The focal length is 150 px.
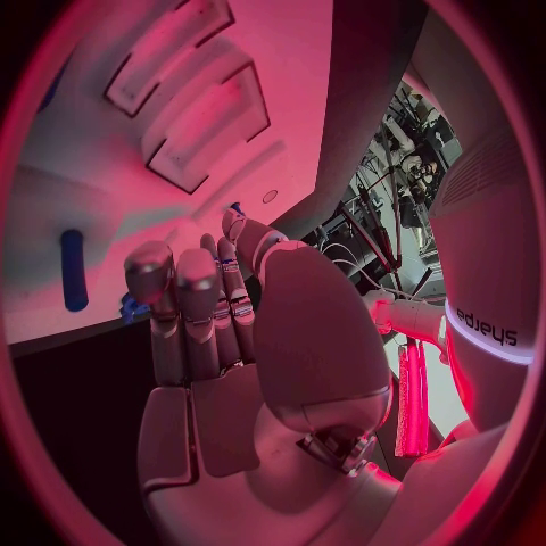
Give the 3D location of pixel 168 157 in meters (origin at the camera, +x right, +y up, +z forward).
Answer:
(-0.054, 0.049, 0.063)

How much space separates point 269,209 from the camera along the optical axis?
0.229 m

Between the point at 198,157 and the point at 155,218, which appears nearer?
the point at 198,157

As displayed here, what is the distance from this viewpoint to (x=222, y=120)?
0.212ft

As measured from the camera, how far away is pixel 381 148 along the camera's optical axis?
71.30 inches

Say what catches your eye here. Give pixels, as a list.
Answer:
- blue peg [74,271]

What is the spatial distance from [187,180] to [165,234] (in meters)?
0.078

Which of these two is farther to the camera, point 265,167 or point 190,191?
point 265,167

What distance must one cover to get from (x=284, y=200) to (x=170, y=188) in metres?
0.179

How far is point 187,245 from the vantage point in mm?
174

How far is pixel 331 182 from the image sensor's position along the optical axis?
29.8 cm

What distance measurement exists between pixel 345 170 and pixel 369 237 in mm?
430

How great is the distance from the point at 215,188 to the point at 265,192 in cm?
6.9

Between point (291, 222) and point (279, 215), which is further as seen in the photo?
point (291, 222)

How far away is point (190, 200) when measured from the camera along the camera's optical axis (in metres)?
0.124

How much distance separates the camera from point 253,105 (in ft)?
0.212

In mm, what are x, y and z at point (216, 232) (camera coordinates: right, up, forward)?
(-68, 41, 190)

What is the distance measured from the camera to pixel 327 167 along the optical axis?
22.8 centimetres
